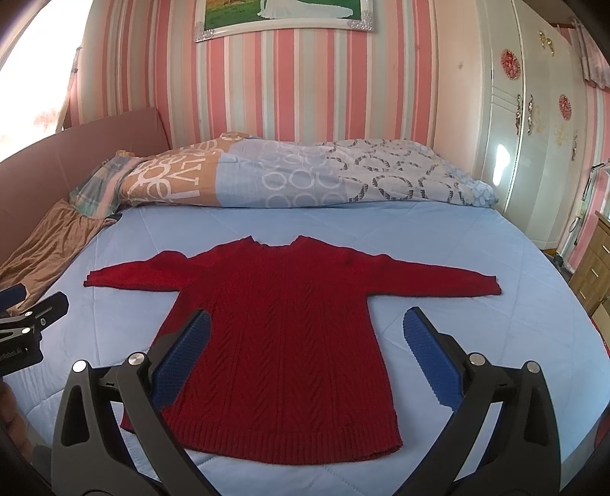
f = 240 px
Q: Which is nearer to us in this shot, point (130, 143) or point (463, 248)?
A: point (463, 248)
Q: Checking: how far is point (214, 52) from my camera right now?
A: 1.250 m
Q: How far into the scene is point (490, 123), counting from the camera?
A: 0.930 m
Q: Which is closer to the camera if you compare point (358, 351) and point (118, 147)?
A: point (358, 351)
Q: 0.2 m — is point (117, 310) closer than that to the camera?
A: no
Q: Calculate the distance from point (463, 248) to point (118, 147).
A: 1.908 m
